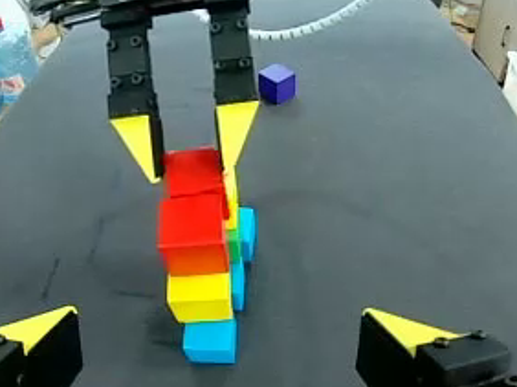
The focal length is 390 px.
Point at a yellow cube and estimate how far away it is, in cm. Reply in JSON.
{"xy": [197, 298], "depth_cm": 18.5}
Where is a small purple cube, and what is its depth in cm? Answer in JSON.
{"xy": [275, 81], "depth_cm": 40.6}
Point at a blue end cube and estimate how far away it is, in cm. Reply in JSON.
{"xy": [209, 340], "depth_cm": 22.5}
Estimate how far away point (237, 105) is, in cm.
18.5
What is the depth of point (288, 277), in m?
0.283
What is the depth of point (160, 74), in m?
0.502
